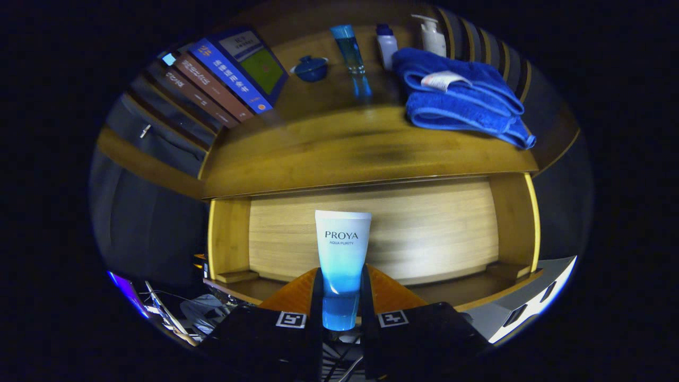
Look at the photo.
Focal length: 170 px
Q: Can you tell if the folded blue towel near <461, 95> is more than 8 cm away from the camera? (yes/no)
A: Yes
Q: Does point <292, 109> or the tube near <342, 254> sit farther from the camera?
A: point <292, 109>
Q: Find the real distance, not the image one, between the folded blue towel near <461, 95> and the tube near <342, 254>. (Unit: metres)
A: 0.21
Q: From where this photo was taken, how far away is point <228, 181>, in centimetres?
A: 24
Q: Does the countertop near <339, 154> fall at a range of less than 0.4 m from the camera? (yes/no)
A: Yes
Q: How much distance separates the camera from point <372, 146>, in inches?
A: 8
